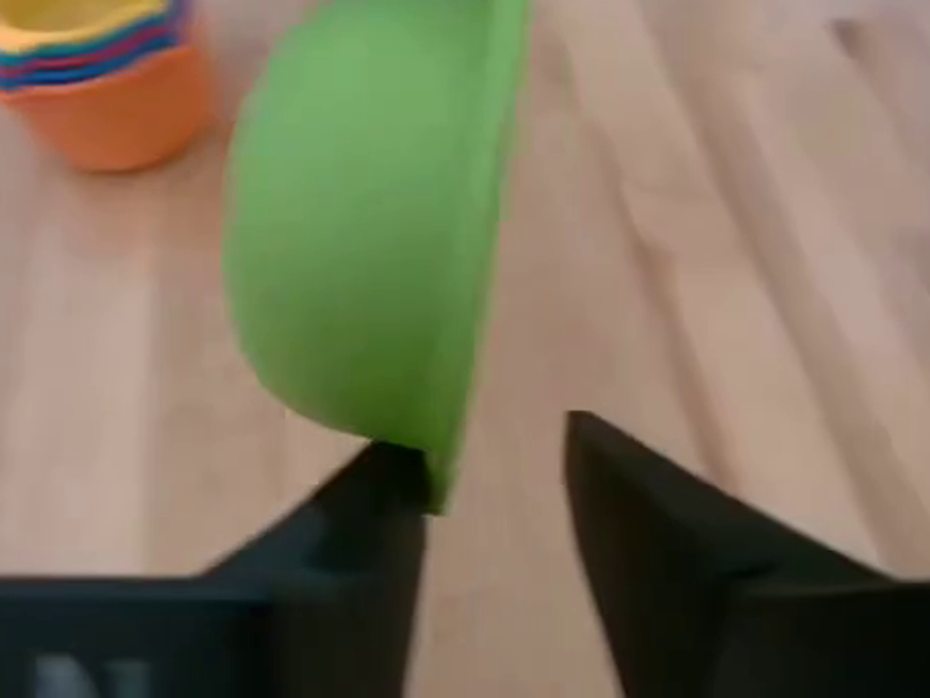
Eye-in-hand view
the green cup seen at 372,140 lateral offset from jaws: 1.8 cm to the left
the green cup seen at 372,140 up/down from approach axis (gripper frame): 5.0 cm up
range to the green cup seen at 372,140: 8.1 cm
